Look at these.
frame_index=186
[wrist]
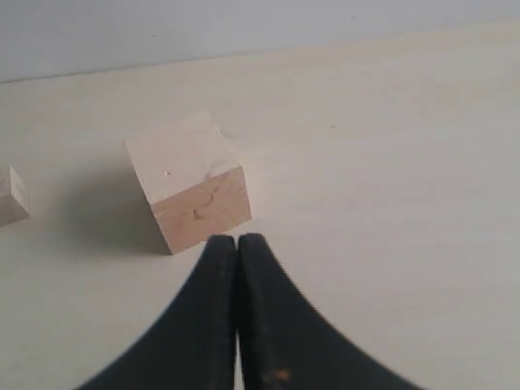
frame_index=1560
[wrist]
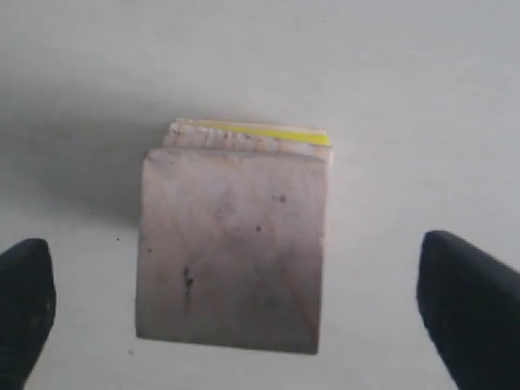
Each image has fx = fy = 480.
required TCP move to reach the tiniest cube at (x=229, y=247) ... Left: 0.2 centimeters / up: 1.6 centimeters / back: 1.3 centimeters
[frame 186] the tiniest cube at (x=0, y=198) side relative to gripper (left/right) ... Left
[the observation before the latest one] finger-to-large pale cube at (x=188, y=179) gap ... 26.8 centimeters
